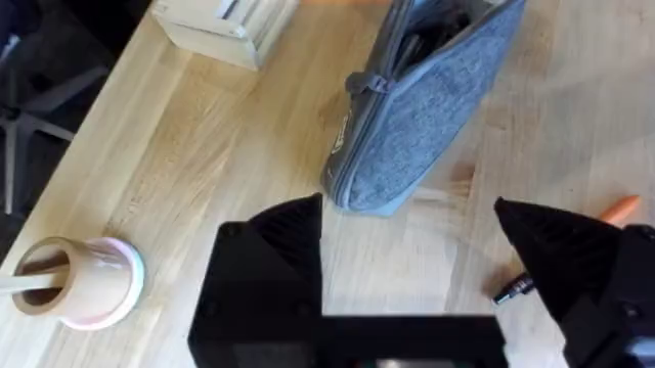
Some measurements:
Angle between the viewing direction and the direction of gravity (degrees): 22 degrees
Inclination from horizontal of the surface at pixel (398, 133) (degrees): 61 degrees
